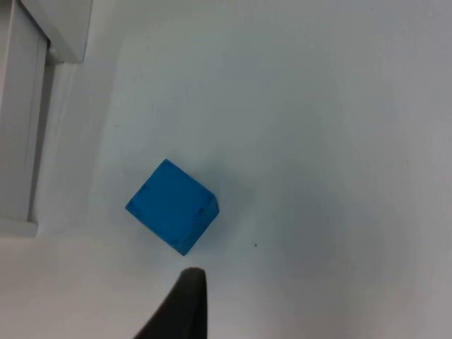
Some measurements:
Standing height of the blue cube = 5.5 centimeters.
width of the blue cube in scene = 6.4 centimeters.
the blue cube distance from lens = 32.0 centimeters.
